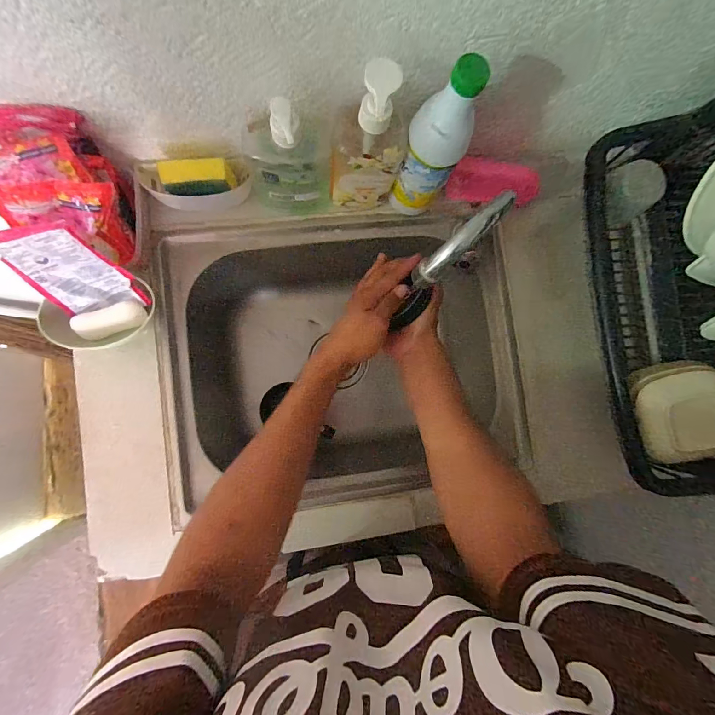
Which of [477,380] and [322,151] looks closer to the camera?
[322,151]

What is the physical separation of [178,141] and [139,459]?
0.399 m

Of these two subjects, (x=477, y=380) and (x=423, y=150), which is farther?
(x=477, y=380)

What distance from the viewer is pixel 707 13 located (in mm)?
335

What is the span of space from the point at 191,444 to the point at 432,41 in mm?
525

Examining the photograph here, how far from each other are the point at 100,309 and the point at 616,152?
65.7cm

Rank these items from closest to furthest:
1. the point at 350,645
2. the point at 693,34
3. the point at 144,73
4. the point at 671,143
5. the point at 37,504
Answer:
the point at 350,645 → the point at 144,73 → the point at 693,34 → the point at 671,143 → the point at 37,504

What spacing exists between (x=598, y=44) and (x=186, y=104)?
1.390ft

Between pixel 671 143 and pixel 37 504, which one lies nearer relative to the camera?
pixel 671 143

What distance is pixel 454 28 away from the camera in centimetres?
31.9

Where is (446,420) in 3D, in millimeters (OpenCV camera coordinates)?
(106, 75, 416)

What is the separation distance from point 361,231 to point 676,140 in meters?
0.392

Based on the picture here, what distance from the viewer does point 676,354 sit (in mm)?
444

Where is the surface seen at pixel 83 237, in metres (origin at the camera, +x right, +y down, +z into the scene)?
(-0.271, -0.118, 0.346)

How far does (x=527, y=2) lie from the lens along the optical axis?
0.305 m

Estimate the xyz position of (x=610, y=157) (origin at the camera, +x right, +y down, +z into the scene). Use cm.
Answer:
(31.8, -25.2, 44.1)

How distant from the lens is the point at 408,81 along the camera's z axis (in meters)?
0.364

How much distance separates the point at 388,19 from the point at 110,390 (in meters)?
0.500

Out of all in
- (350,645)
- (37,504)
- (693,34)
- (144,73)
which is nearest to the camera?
(350,645)

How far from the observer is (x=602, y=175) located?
1.406 ft

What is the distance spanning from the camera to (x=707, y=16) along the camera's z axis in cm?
33.9

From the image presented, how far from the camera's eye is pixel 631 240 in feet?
1.573

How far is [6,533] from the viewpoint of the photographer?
1106mm
